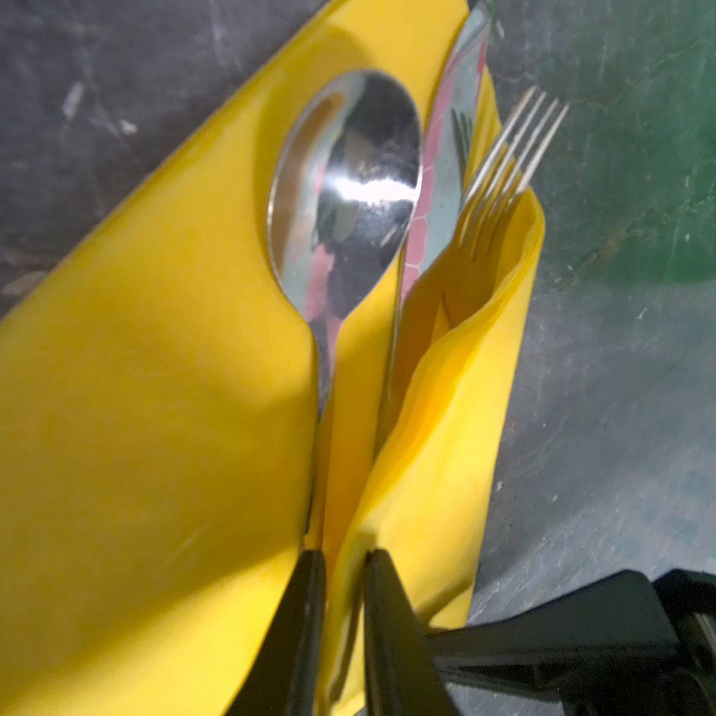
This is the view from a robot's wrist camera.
After mirroring the image left-to-right, would the spoon seen at x=348, y=172 sit to the left or right of the slim shiny metal fork seen at x=499, y=185?
=> right
To make the spoon seen at x=348, y=172 bump the slim shiny metal fork seen at x=499, y=185 by a sideways shove, should the shove go leftward or rightward, as the camera sees it?
=> rightward
